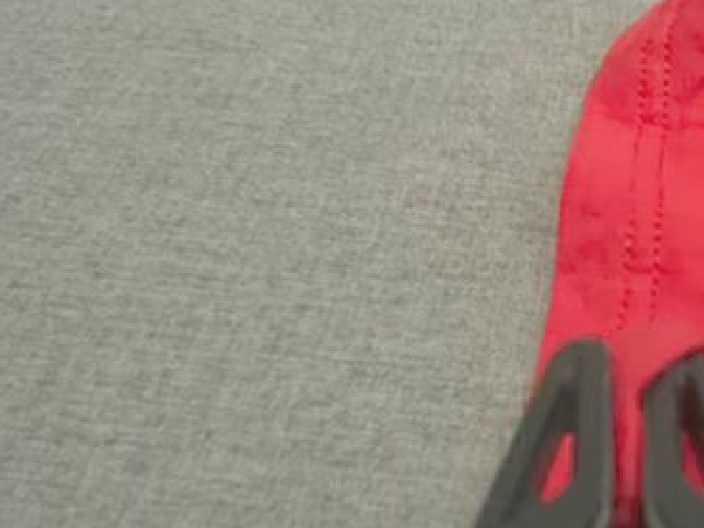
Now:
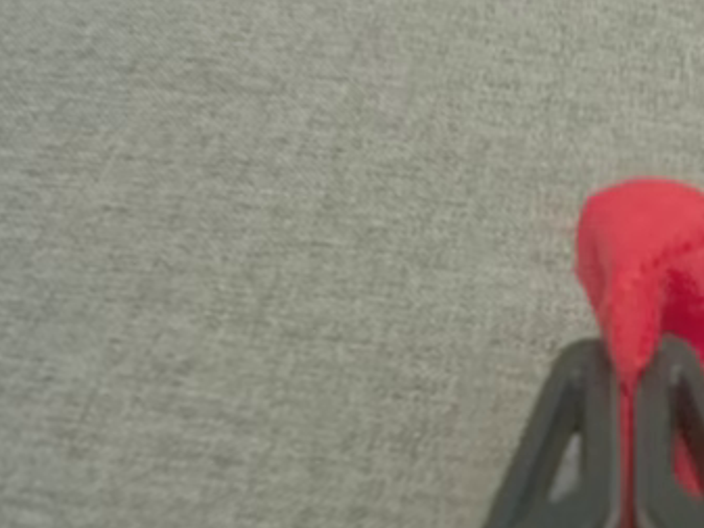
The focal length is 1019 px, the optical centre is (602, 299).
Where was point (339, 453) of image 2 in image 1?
[288, 281]
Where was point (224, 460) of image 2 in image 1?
[204, 286]
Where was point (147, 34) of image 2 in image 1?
[153, 16]
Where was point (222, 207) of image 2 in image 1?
[208, 129]
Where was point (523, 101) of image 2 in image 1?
[443, 55]
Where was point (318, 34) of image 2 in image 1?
[286, 13]
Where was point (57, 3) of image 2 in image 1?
out of view
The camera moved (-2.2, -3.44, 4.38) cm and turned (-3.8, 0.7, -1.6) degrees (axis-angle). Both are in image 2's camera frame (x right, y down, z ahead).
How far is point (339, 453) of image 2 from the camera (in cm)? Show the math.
Same point in image 1: (288, 281)
Lens distortion: small
With the camera's turn undone = (288, 281) rotated by (3.8, -0.7, 1.6) degrees = (275, 204)
Parallax in y = 204 - 453 = -249 px
Pixels from centre = 204 - 299 = -95 px
Depth = (focal length * move down - pixels from centre * move ahead) / parallax = (1019 * (-3.44) - (-95) * 4.38) / (-249) = (-3505.36 - (-416.1)) / (-249) = -3089.26 / (-249) = 12.4 cm
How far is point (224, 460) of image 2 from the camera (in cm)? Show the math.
Same point in image 1: (204, 286)
Lens distortion: small
With the camera's turn undone = (204, 286) rotated by (3.8, -0.7, 1.6) degrees = (190, 207)
Parallax in y = 207 - 460 = -253 px
Pixels from centre = 207 - 299 = -92 px
Depth = (focal length * move down - pixels from centre * move ahead) / parallax = (1019 * (-3.44) - (-92) * 4.38) / (-253) = (-3505.36 - (-402.96)) / (-253) = -3102.4 / (-253) = 12.3 cm
